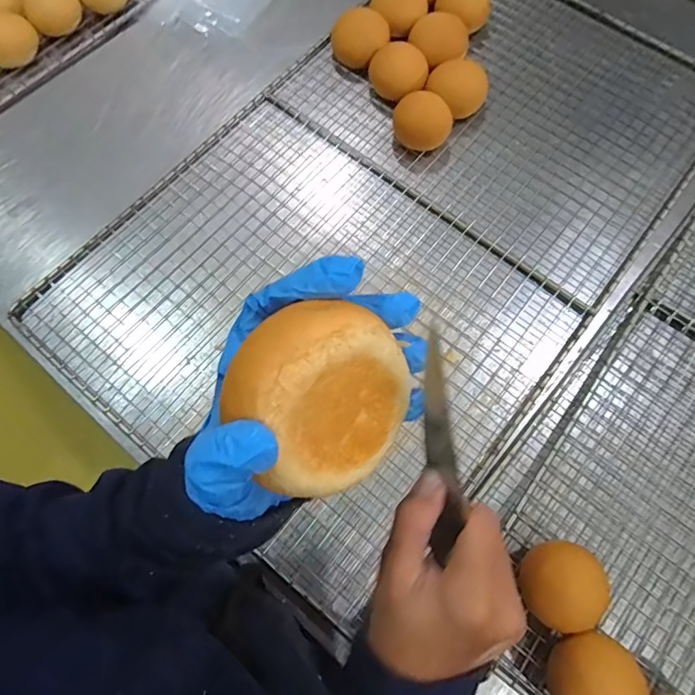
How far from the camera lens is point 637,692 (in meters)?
0.38

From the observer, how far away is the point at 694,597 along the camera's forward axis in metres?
0.46

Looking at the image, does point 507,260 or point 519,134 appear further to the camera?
point 519,134

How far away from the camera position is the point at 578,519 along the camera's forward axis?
480mm

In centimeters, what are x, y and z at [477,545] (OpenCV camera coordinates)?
(6.0, 9.1, 21.1)

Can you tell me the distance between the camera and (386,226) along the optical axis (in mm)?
591

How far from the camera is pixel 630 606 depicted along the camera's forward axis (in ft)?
1.50

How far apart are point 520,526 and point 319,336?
1.304ft

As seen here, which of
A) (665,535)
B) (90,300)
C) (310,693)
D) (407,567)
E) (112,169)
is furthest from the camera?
(112,169)

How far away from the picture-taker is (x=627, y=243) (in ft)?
1.90

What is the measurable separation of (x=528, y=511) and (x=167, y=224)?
0.54 metres

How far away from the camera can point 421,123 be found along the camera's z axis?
1.996ft

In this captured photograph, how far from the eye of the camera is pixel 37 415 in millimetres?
1712

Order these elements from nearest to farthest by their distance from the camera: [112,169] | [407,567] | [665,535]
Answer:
[407,567], [665,535], [112,169]

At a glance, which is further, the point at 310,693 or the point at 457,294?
the point at 457,294

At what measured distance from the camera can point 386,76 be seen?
0.63m

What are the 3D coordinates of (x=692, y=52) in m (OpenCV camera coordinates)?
(0.493, -0.421, 0.660)

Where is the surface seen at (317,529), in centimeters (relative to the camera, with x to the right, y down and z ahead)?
(-3.1, 18.7, 47.5)

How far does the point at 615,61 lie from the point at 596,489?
0.60m

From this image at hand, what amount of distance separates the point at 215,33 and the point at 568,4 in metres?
0.54

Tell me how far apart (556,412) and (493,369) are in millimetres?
83

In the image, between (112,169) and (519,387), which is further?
(112,169)

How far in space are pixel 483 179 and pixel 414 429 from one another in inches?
13.65
